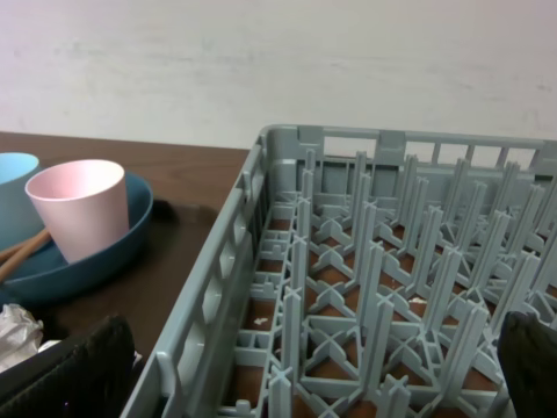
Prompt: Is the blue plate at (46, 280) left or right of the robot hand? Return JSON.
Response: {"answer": "left"}

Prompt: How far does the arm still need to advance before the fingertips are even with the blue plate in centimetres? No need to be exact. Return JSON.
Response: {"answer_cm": 16}

